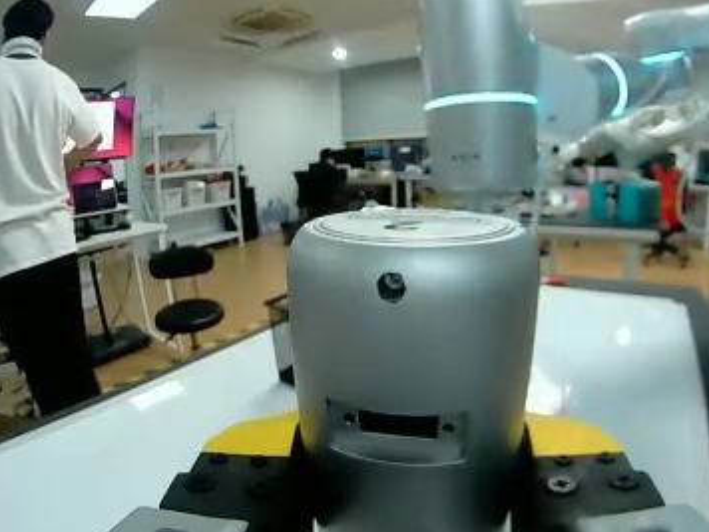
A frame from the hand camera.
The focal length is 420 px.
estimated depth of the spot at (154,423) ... 39 centimeters.
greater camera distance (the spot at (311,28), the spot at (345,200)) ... The spot at (345,200).
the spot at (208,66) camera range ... 476 centimeters.
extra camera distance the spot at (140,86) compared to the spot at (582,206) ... 252 centimeters.
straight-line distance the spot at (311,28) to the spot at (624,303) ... 465 centimeters.
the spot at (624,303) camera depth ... 62 centimeters.
